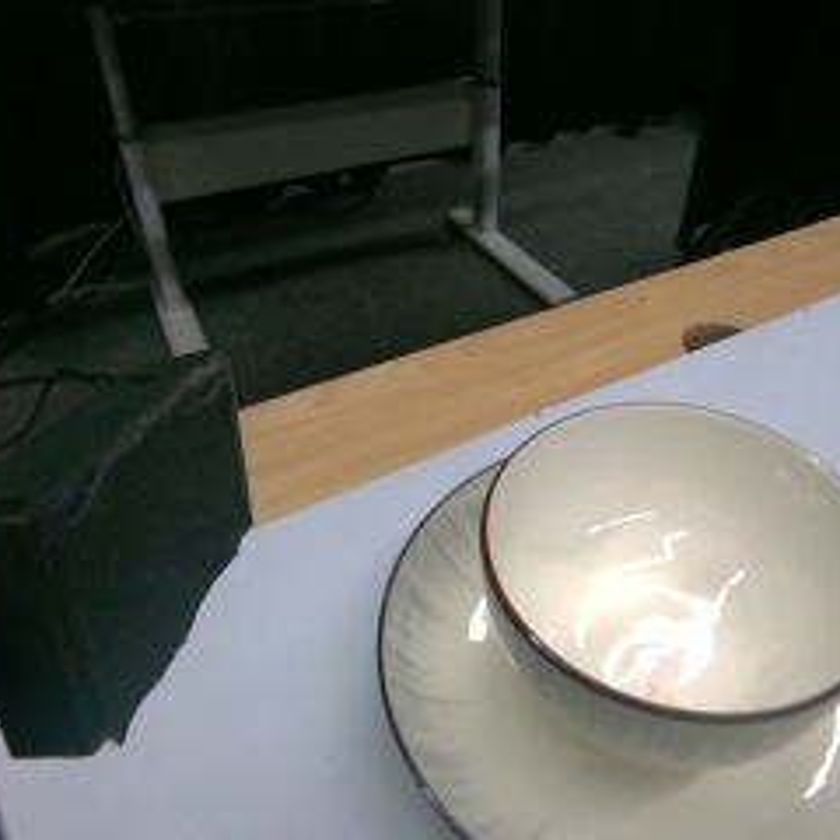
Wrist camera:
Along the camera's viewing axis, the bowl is 25 cm out.
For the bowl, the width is 11 cm.
